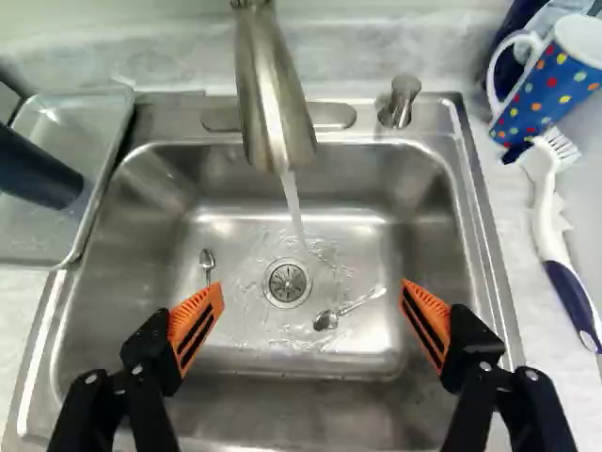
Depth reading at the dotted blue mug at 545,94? Approximately 0.257 m
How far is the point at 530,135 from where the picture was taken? Approximately 0.304 m
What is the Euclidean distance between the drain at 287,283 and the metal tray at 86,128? Approximately 0.481 m
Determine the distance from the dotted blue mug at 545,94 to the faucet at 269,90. Approximately 0.337 m
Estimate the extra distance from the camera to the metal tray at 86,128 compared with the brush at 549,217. Approximately 0.106 m
